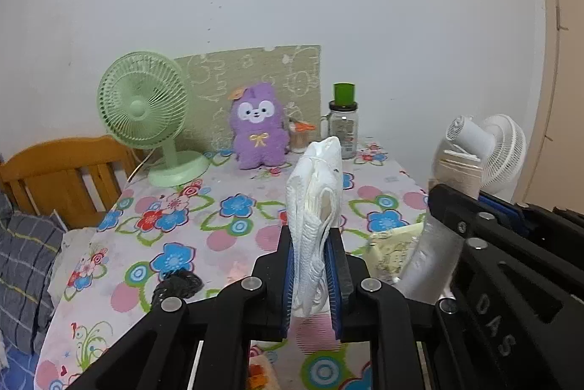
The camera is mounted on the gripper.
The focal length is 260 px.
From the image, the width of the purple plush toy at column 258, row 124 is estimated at 13.4 cm.
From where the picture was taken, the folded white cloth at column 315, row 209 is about 10.9 cm away.
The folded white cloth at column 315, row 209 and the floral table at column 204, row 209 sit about 43.9 cm from each other.
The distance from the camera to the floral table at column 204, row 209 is 48.8 cm.
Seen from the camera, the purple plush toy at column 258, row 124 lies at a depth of 61.6 cm.
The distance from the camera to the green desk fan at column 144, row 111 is 43.7 cm.
